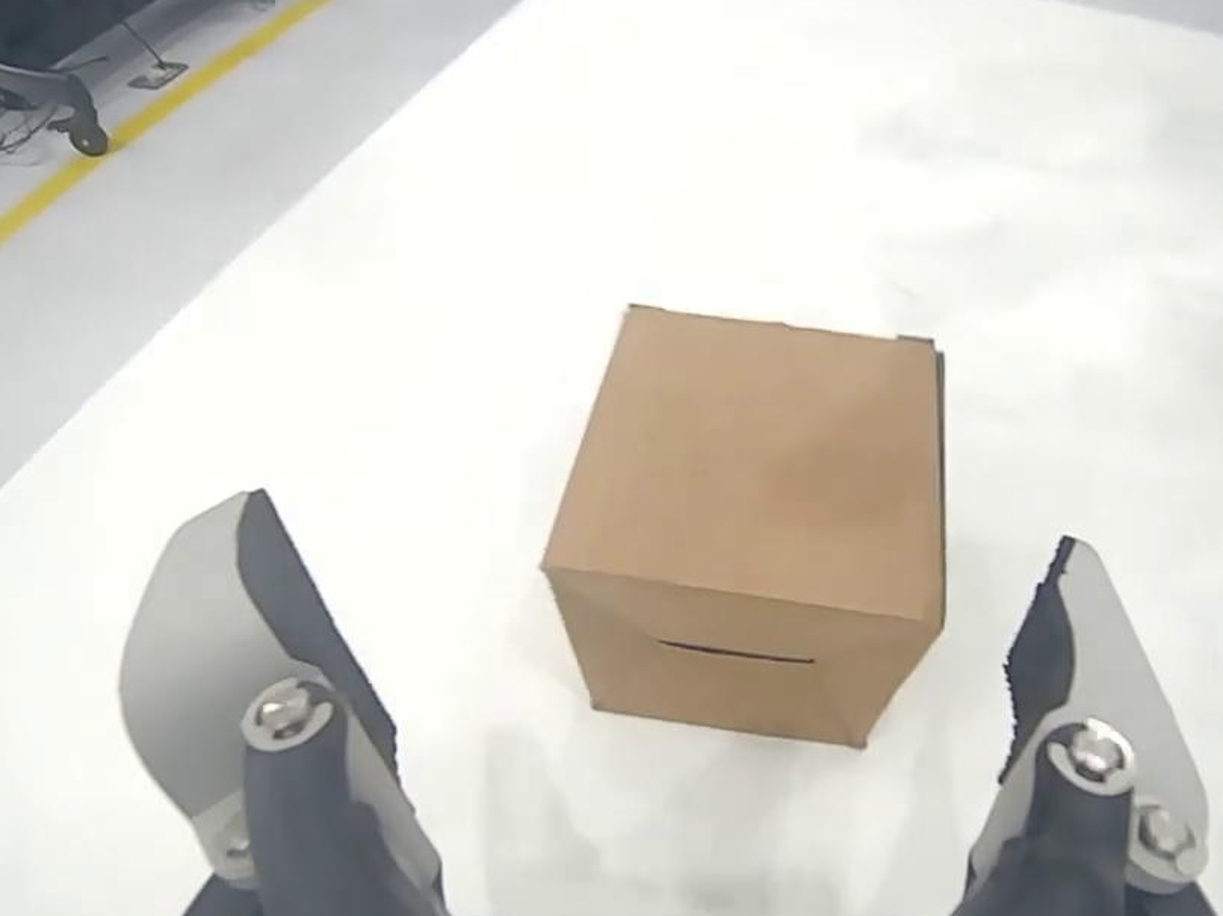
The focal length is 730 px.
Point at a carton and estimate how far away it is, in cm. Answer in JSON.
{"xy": [761, 526], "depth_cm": 15.0}
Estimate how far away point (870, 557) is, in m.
0.146
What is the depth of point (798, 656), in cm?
16.0
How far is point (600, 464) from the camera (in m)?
0.158
